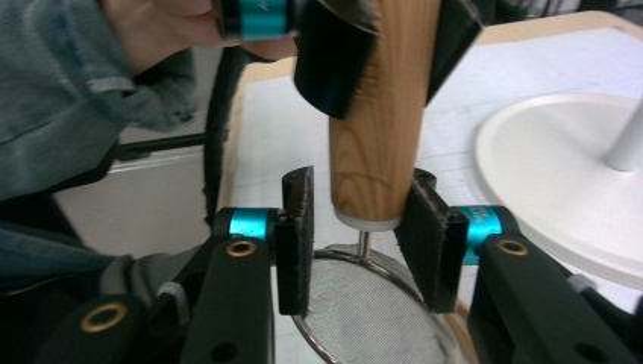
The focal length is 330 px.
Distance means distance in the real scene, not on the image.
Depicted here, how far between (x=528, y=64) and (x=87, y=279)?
0.546m

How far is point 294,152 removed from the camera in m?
0.329

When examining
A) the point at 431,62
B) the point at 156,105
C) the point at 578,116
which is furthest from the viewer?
the point at 578,116

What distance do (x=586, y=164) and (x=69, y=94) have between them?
1.222ft

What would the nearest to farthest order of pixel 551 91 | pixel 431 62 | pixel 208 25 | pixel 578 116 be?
pixel 431 62, pixel 208 25, pixel 578 116, pixel 551 91

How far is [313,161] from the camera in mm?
316

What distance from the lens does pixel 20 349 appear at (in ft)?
0.791

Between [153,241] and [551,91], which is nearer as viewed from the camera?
[551,91]

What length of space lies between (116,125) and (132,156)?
4.656 ft

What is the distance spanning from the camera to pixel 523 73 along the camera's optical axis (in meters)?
0.387

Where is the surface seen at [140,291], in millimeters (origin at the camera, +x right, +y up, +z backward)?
(-173, -105, -312)

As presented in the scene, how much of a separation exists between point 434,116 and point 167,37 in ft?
0.858

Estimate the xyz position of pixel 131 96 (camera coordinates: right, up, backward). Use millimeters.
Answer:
(-120, 55, -207)

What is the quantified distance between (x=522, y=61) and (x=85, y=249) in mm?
536

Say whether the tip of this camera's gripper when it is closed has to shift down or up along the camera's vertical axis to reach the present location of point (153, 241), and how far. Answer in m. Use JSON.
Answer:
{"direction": "down", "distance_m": 0.191}

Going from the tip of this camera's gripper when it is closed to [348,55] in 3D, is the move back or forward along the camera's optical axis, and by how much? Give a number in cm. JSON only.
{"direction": "back", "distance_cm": 5.4}

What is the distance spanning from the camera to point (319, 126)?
35.7cm

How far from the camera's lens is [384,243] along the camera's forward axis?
241 mm

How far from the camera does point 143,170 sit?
138.0cm

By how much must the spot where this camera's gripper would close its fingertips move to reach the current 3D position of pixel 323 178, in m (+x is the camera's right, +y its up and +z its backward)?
(-0.006, 0.012, -0.186)

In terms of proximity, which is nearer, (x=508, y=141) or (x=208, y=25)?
(x=208, y=25)

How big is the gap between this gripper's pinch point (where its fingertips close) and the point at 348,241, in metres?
0.138

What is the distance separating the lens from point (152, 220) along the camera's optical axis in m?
1.165

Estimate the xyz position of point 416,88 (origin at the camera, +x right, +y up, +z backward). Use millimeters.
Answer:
(22, 21, -75)

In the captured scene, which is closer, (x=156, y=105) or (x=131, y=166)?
(x=156, y=105)

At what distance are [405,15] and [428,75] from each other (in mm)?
14

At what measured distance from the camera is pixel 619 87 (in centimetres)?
34.7
